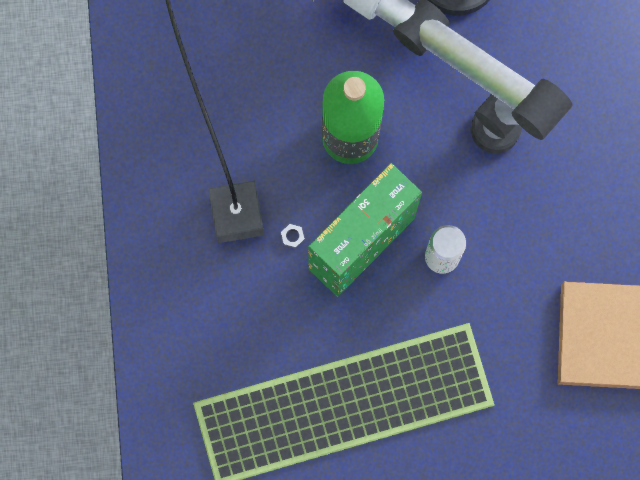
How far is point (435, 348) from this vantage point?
2992 millimetres

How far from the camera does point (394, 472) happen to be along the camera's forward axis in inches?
117.24

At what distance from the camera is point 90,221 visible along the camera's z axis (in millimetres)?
3993

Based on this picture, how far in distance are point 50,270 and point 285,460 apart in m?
1.154

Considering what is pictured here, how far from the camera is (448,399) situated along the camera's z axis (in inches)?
117.42

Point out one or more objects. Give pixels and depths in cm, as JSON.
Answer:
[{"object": "nut", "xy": [298, 231], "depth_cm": 302.1}, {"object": "box", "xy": [364, 229], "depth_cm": 281.8}]

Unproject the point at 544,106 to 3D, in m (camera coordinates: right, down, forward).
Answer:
(0.312, -0.185, 2.754)

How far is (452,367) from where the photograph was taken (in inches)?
117.66

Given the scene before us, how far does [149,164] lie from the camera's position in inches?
120.25

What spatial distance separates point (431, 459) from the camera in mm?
2981

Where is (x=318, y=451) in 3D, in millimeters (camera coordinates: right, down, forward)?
(-2, 316, 2969)

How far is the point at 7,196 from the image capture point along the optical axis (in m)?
4.001

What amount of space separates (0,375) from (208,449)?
1.080 m

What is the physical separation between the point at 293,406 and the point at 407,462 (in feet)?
0.626

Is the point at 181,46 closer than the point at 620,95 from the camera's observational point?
Yes

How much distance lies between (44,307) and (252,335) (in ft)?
3.453
